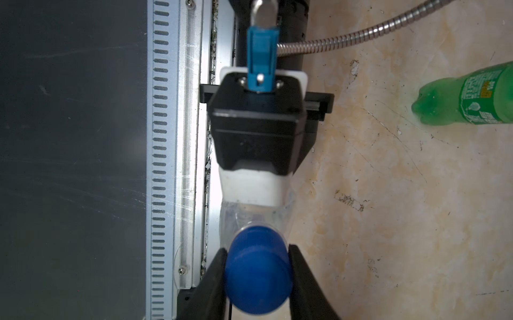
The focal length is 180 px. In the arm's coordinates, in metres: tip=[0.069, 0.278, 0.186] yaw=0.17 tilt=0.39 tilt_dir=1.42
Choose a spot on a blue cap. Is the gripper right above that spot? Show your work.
Blue cap: pixel (258, 274)
Spot straight below the gripper: (259, 259)
Error right in the picture ≈ -0.003 m
Error up in the picture ≈ 0.008 m (measured parallel to the ground, though from here the point appears below the landing spot)
Picture right, in the arm's axes = (cos(yaw), sin(yaw)) = (cos(0.17), sin(0.17)) = (0.986, 0.169)
Picture up, in the arm's axes = (-sin(yaw), cos(yaw)) = (-0.169, 0.986)
Move = error right × picture right + error up × picture up = -0.003 × (0.986, 0.169) + 0.008 × (-0.169, 0.986) = (-0.004, 0.007) m
Target = tip + move = (0.069, 0.278) + (-0.004, 0.007) = (0.065, 0.285) m
Distance to move = √((-0.004)² + 0.007²) = 0.008 m
Lined up (within 0.02 m)? 0.008 < 0.02, so yes
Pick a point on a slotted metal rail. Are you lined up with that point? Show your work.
Slotted metal rail: pixel (161, 166)
Spot straight below the gripper: (259, 259)
Error right in the picture ≈ -0.119 m
Error up in the picture ≈ 0.022 m
Picture right, in the arm's axes = (cos(yaw), sin(yaw)) = (cos(0.17), sin(0.17)) = (0.986, 0.169)
Picture up, in the arm's axes = (-sin(yaw), cos(yaw)) = (-0.169, 0.986)
Move = error right × picture right + error up × picture up = -0.119 × (0.986, 0.169) + 0.022 × (-0.169, 0.986) = (-0.121, 0.002) m
Target = tip + move = (0.069, 0.278) + (-0.121, 0.002) = (-0.052, 0.280) m
Distance to move = √((-0.121)² + 0.002²) = 0.121 m
Lined up (within 0.02 m)? 0.121 ≥ 0.02, so no
